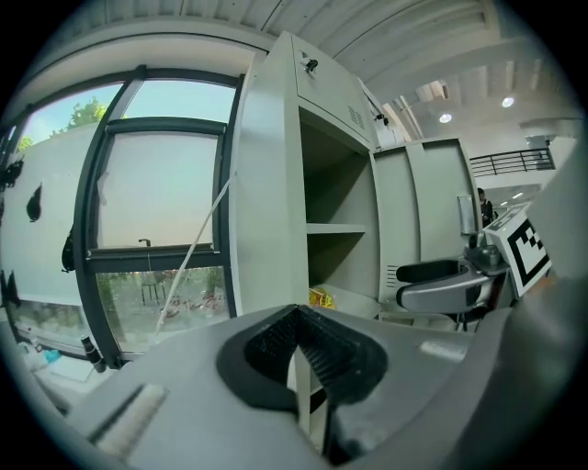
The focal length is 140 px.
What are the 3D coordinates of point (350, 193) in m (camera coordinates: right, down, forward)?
(0.174, -0.137, 0.412)

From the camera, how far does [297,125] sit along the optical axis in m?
0.187

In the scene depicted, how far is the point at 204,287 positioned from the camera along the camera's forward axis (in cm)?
73.7

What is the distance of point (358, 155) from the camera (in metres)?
0.369

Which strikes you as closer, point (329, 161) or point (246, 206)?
point (246, 206)

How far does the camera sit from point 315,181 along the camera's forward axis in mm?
549

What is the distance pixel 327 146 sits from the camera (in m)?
0.337

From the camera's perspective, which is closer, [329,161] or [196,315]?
[329,161]

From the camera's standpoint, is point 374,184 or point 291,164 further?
point 374,184

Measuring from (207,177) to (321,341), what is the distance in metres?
0.951

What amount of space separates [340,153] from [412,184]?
0.222 meters

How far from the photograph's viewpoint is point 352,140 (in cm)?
28.6

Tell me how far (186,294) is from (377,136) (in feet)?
3.912

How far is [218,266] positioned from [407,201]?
36.38 inches

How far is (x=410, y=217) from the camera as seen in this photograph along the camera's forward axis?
0.277m

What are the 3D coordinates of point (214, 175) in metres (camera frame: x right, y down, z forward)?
(-0.495, -0.371, 0.737)

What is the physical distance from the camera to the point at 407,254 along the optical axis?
285 millimetres

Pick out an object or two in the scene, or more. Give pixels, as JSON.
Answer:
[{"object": "small yellow bag", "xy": [321, 296]}]
